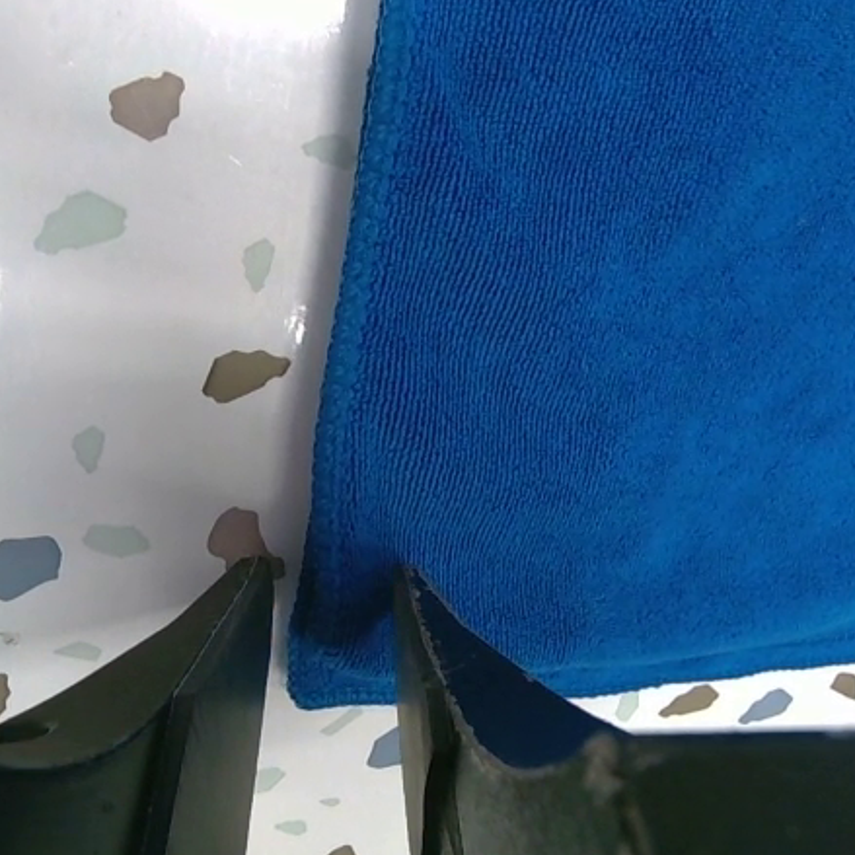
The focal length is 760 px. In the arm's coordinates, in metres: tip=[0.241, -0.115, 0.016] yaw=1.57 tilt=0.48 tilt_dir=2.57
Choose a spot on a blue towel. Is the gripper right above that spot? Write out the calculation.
Blue towel: at (655, 376)
Where the gripper would land: (327, 572)
Error right in the picture ≈ 0.070 m
Error up in the picture ≈ 0.033 m
Picture right, in the arm's axes = (cos(yaw), sin(yaw)) = (cos(1.57), sin(1.57)) = (0.001, 1.000)
Picture up, in the arm's axes = (-sin(yaw), cos(yaw)) = (-1.000, 0.001)
Move = error right * picture right + error up * picture up = 0.070 * (0.001, 1.000) + 0.033 * (-1.000, 0.001) = (-0.033, 0.070) m
Target = tip + move = (0.241, -0.115) + (-0.033, 0.070) = (0.208, -0.045) m
Distance to move = sqrt((-0.033)^2 + 0.070^2) = 0.077 m
Lined up (within 0.02 m)? 0.077 >= 0.02, so no
